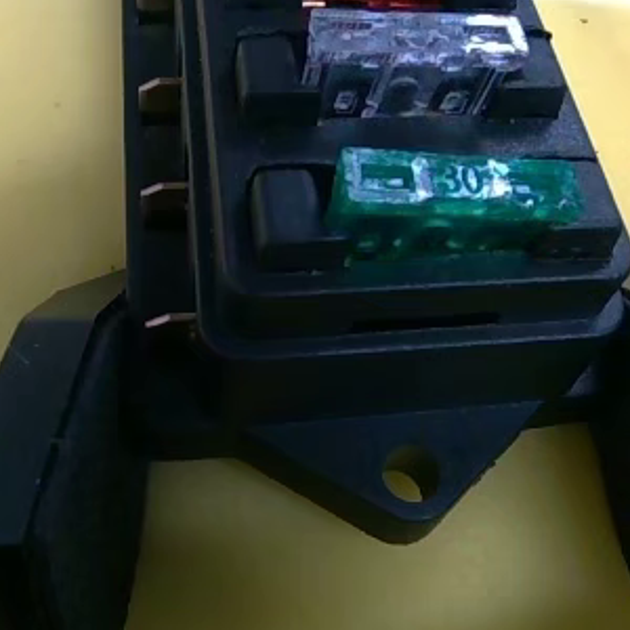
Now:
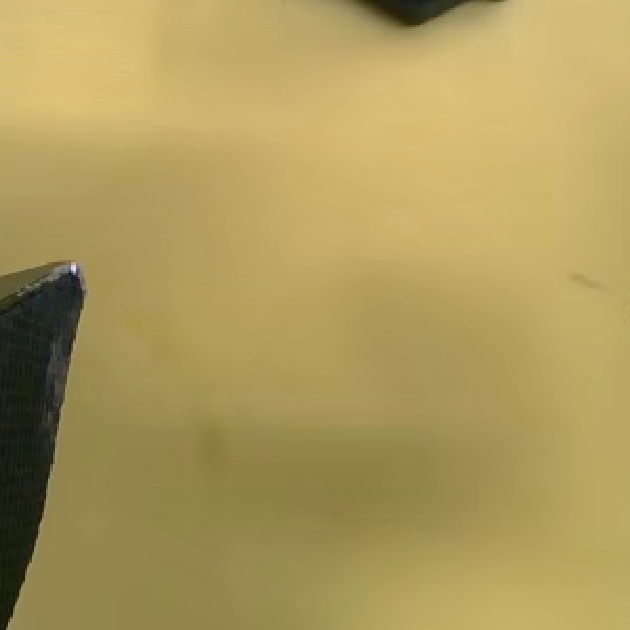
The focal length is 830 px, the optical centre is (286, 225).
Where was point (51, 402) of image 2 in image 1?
on the gripper
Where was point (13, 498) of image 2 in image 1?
on the gripper
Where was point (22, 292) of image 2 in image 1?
on the gripper
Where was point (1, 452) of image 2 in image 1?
on the gripper
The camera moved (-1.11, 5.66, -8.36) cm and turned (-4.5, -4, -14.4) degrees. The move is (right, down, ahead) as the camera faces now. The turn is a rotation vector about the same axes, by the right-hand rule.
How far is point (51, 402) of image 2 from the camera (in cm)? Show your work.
In image 1: it moves with the camera, so can't triangulate
Estimated depth ~ 9.2 cm
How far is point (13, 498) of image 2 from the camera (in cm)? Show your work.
In image 1: it moves with the camera, so can't triangulate
Estimated depth ~ 7.8 cm
